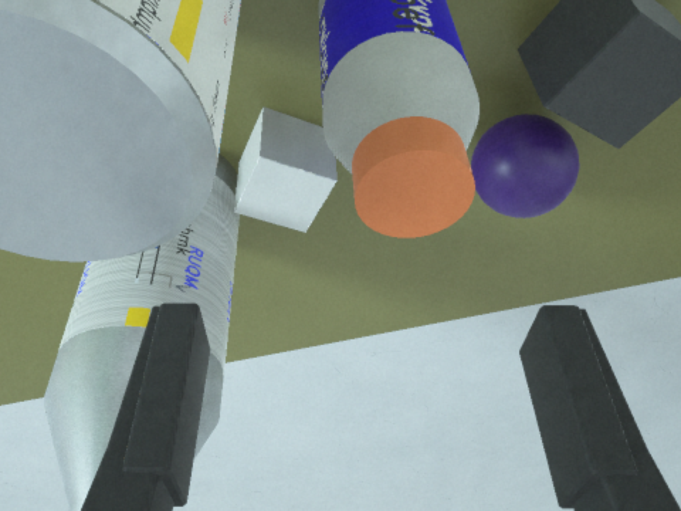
> How far is the cube @ (612, 64) from me, looking through this camera, in cm?
The camera is 19.0 centimetres from the cube @ (612, 64).
> How much farther off is the bottle @ (399, 111) than the can @ (51, 117), in cm?
About 4.7 centimetres further away.
> How much farther away does the block @ (284, 171) sit than point (192, 202), in cm?
The block @ (284, 171) is farther by 11.1 centimetres.
